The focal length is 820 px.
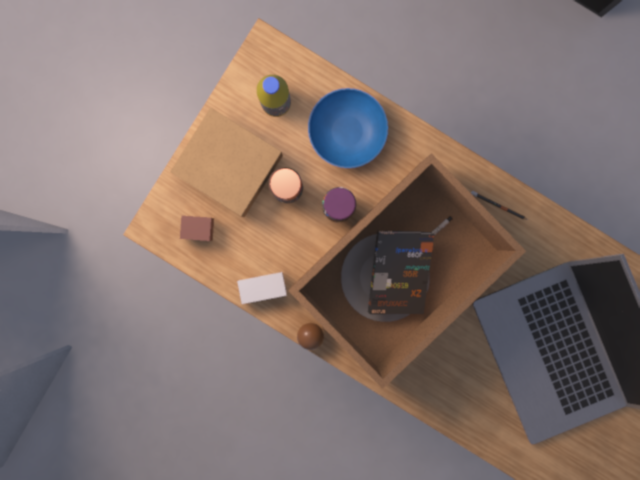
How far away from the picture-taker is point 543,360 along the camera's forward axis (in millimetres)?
1730

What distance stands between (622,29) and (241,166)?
1599 mm

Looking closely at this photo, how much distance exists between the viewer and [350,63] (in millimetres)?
2660

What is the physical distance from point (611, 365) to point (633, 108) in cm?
122.8

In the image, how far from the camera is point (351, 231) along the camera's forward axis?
1.575 m

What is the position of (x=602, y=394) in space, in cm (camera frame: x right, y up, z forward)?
(59.3, -32.4, 173.0)

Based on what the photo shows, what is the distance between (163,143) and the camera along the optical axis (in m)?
2.658

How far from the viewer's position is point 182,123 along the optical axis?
2.658 m

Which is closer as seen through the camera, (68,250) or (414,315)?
(414,315)

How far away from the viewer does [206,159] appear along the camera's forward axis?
5.475 feet

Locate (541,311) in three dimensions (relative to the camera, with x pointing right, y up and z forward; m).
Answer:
(0.465, -0.150, 1.732)

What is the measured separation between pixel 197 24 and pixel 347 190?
4.228 feet

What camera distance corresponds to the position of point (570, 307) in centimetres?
173.1

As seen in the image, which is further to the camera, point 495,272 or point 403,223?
point 403,223

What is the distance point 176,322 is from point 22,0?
1.152 m

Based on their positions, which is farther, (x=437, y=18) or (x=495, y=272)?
(x=437, y=18)

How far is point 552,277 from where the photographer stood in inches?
68.21
